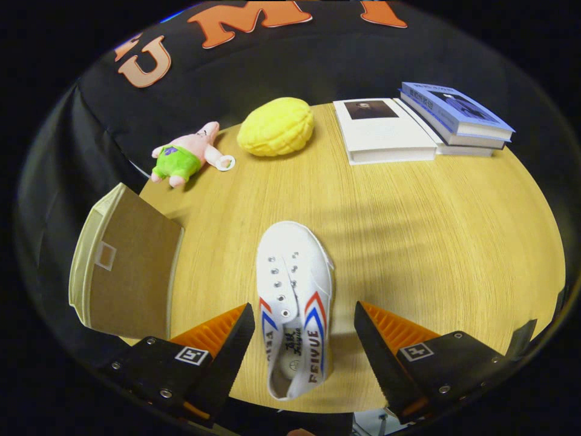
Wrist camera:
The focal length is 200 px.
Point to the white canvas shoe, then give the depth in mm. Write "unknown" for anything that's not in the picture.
<294, 297>, 184 millimeters
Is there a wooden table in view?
Yes
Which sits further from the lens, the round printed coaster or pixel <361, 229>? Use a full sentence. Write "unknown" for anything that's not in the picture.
unknown
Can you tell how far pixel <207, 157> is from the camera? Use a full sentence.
Relative to the camera, pixel <207, 157> sits at a depth of 476 millimeters.
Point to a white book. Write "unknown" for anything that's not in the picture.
<382, 130>
